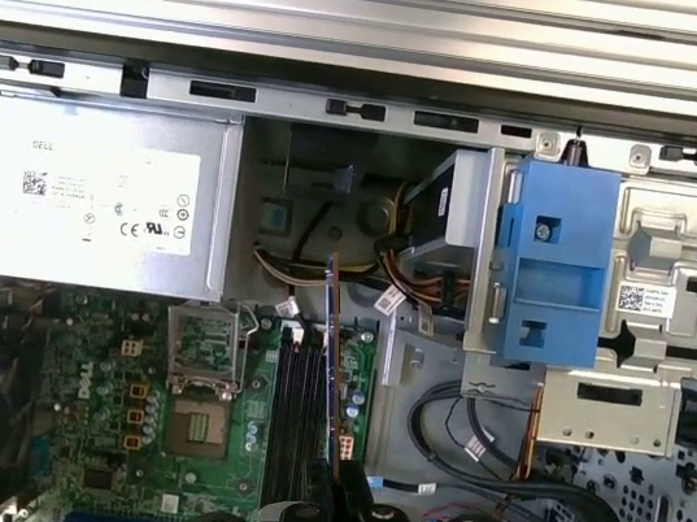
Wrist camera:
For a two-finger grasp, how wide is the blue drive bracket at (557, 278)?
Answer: 4.6 cm.
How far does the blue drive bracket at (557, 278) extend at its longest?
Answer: 8.2 cm.
